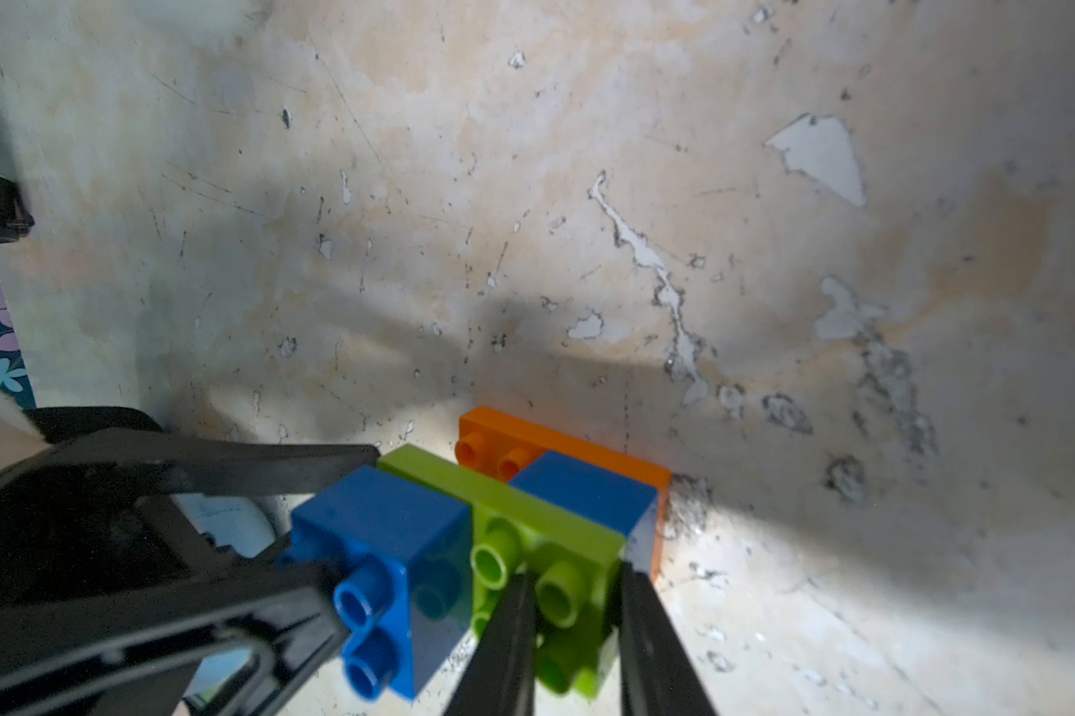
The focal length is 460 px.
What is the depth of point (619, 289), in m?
0.11
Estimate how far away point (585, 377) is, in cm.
11.8
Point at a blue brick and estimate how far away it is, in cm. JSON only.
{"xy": [611, 499], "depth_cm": 9.7}
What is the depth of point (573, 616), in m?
0.08
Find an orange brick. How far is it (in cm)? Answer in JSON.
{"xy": [502, 443], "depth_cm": 12.4}
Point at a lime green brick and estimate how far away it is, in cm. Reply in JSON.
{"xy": [529, 536], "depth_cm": 8.6}
